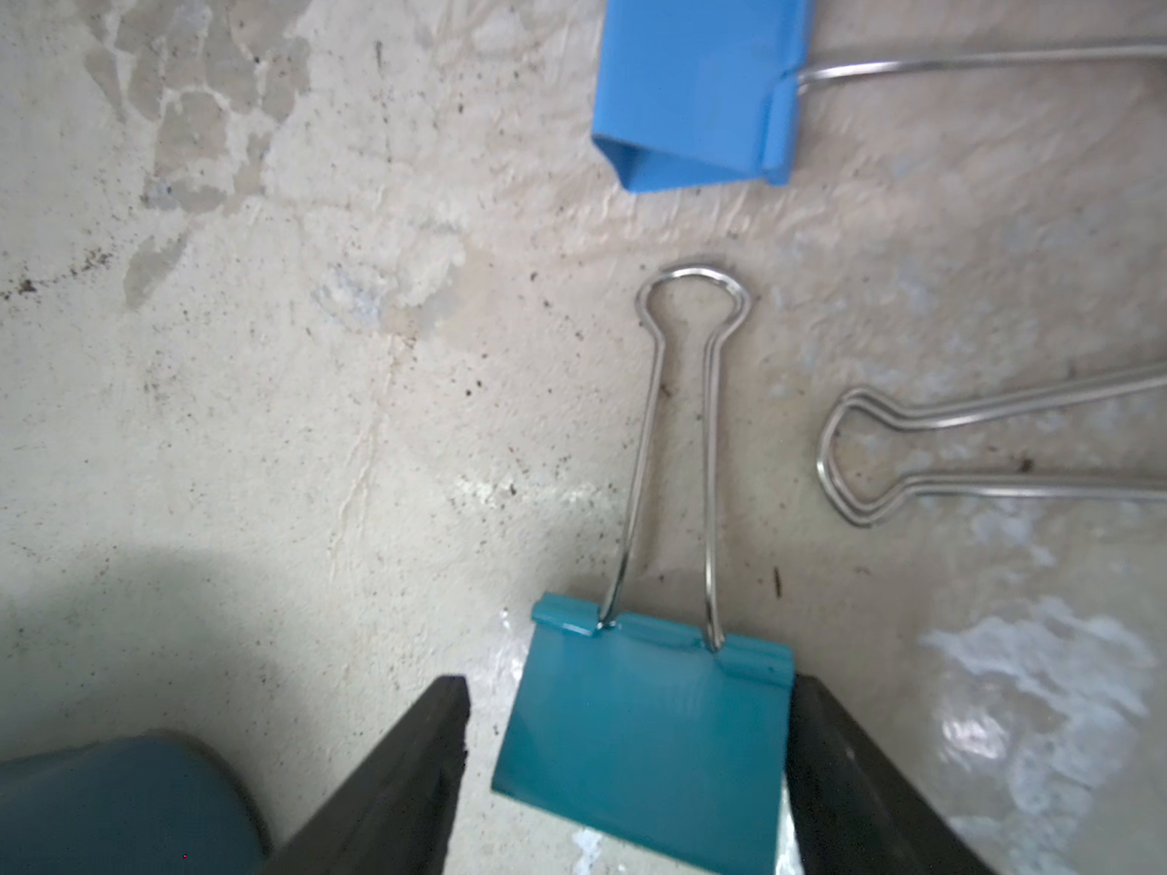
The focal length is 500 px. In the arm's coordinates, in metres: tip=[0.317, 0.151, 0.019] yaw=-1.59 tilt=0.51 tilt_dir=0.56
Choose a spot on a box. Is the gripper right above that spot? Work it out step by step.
Box: at (76, 802)
Where the gripper would land: (628, 710)
Error right in the picture ≈ -0.141 m
Error up in the picture ≈ -0.039 m
Picture right, in the arm's axes = (cos(yaw), sin(yaw)) = (cos(-1.59), sin(-1.59)) = (-0.019, -1.000)
Picture up, in the arm's axes = (-sin(yaw), cos(yaw)) = (1.000, -0.019)
Move = error right · picture right + error up · picture up = -0.141 · (-0.019, -1.000) + (-0.039) · (1.000, -0.019) = (-0.036, 0.142) m
New position = tip + move = (0.317, 0.151) + (-0.036, 0.142) = (0.281, 0.293) m
Distance to move = √((-0.036)² + 0.142²) = 0.146 m
Lined up (within 0.02 m)? 0.146 ≥ 0.02, so no
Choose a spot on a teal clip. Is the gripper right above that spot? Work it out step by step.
Teal clip: at (646, 739)
Where the gripper would land: (628, 710)
Error right in the picture ≈ 0.005 m
Error up in the picture ≈ 0.000 m
Picture right, in the arm's axes = (cos(yaw), sin(yaw)) = (cos(-1.59), sin(-1.59)) = (-0.019, -1.000)
Picture up, in the arm's axes = (-sin(yaw), cos(yaw)) = (1.000, -0.019)
Move = error right · picture right + error up · picture up = 0.005 · (-0.019, -1.000) + 0.000 · (1.000, -0.019) = (0.000, -0.005) m
New position = tip + move = (0.317, 0.151) + (0.000, -0.005) = (0.317, 0.146) m
Distance to move = √(0.000² + (-0.005)²) = 0.005 m
Lined up (within 0.02 m)? 0.005 < 0.02, so yes
